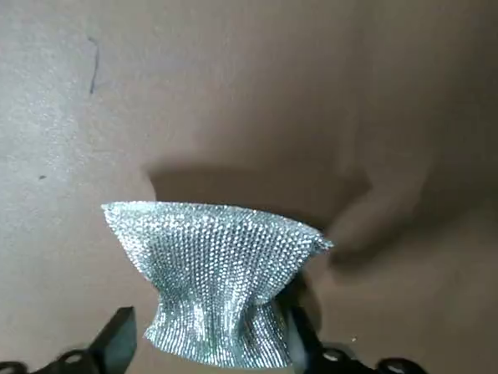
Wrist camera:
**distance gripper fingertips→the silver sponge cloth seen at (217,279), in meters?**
About 0.021m.

